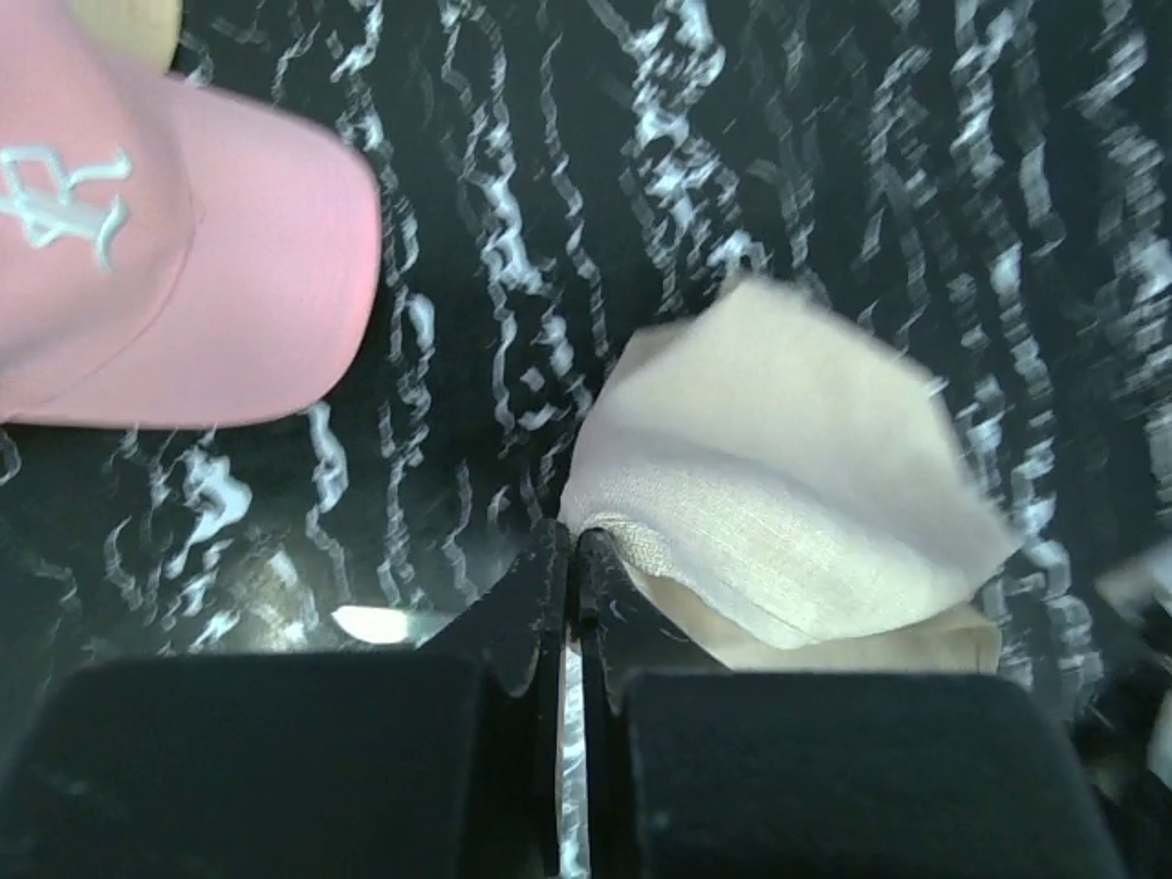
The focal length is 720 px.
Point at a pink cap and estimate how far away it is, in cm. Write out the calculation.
Location: (193, 238)
Edges: (190, 86), (190, 427)
Apparent span = 427 - 86 = 341 px
True span: about 15.0 cm
Distance from the camera = focal length * true span / apparent span = 720 * 15.0 / 341 = 31.7 cm
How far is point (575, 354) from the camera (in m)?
0.38
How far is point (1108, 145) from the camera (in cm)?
48.1
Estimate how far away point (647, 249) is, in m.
0.40
